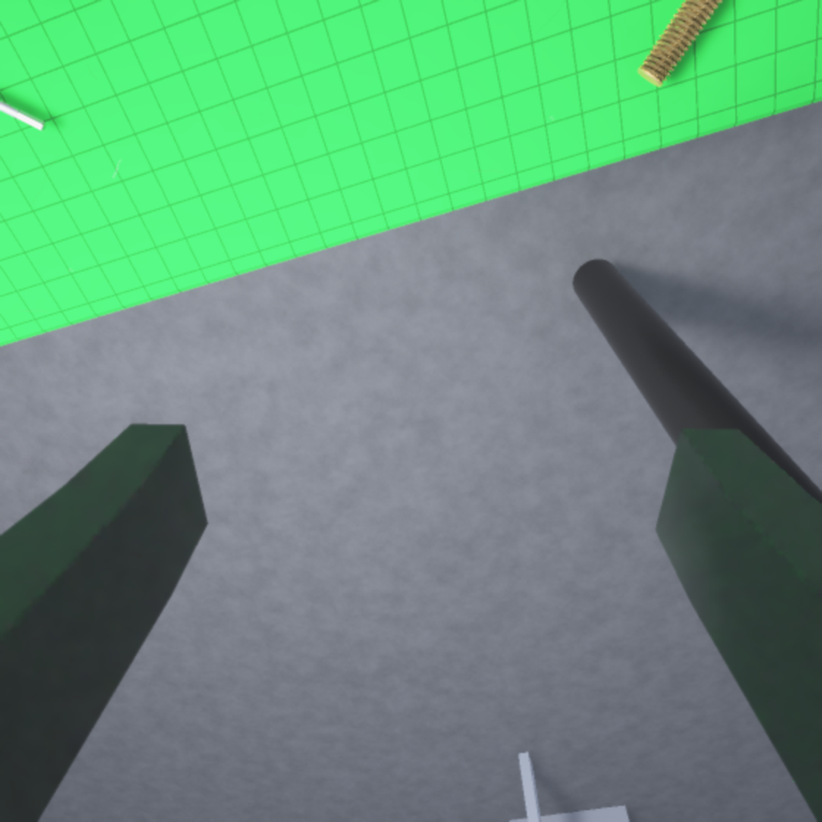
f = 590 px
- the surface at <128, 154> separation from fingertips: 239 mm
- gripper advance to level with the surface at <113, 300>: 198 mm
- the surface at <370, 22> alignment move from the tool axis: 25 mm left, 75 mm up
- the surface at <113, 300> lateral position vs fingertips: 156 mm left
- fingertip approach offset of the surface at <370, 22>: 198 mm
